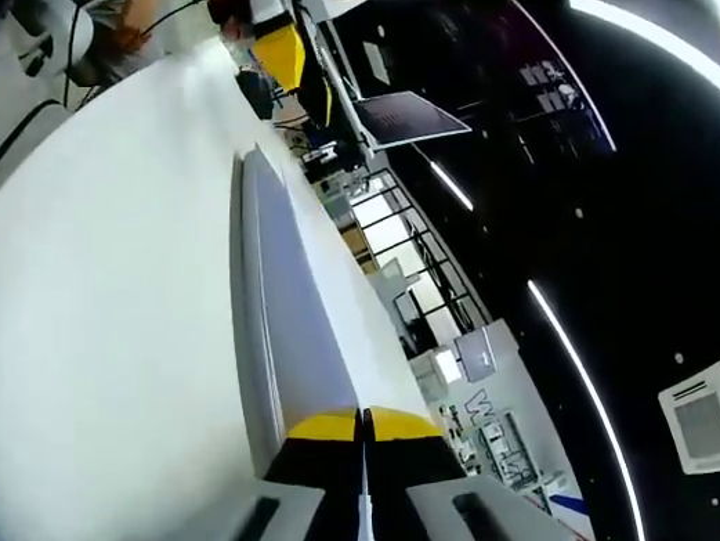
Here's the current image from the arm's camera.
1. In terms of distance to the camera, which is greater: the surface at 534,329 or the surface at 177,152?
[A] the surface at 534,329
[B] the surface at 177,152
A
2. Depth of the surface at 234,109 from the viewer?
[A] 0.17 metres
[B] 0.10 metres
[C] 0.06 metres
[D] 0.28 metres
D
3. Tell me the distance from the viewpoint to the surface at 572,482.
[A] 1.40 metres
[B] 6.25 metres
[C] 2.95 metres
C
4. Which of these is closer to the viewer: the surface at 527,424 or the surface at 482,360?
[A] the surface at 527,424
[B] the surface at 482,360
B
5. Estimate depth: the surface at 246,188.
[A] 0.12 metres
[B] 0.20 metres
B
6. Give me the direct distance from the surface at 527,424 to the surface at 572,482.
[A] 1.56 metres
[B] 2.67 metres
A
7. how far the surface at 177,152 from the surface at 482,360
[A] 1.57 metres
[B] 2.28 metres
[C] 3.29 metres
C
